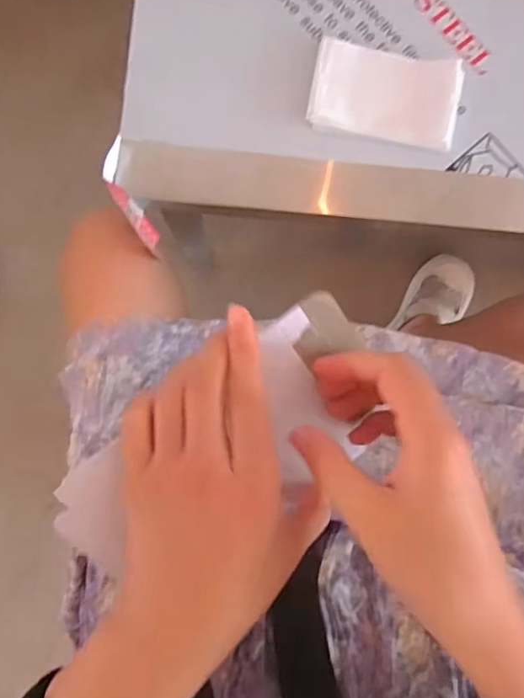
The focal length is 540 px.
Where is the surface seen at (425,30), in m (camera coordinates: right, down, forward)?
(0.155, -0.304, 0.487)

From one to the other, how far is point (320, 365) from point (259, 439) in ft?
0.17

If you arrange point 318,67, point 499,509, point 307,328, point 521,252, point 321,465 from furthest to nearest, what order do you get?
1. point 521,252
2. point 318,67
3. point 499,509
4. point 307,328
5. point 321,465

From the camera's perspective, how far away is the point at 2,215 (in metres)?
1.14

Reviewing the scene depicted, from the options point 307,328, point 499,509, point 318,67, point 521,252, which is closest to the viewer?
point 307,328

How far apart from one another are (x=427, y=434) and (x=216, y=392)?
0.10m

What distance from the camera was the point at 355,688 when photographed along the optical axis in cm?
31.0

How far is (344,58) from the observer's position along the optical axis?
0.47m

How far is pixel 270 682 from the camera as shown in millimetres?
322

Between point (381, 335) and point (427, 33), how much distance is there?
29.2cm

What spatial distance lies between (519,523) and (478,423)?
0.246 feet

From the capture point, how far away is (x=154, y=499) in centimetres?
26.4

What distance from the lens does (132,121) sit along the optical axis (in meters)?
0.48

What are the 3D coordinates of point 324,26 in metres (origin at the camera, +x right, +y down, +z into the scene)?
(0.059, -0.302, 0.485)

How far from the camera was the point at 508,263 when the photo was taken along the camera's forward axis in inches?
34.44

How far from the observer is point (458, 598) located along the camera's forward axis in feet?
0.73

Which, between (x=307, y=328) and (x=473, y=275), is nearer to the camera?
(x=307, y=328)

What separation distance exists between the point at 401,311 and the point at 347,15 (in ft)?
1.65

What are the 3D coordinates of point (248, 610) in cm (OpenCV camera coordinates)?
(-0.5, 12.0, 25.9)

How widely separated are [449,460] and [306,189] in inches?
12.73

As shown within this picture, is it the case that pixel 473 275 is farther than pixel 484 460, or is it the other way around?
pixel 473 275

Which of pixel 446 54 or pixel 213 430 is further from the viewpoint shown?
pixel 446 54

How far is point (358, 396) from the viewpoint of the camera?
11.97 inches
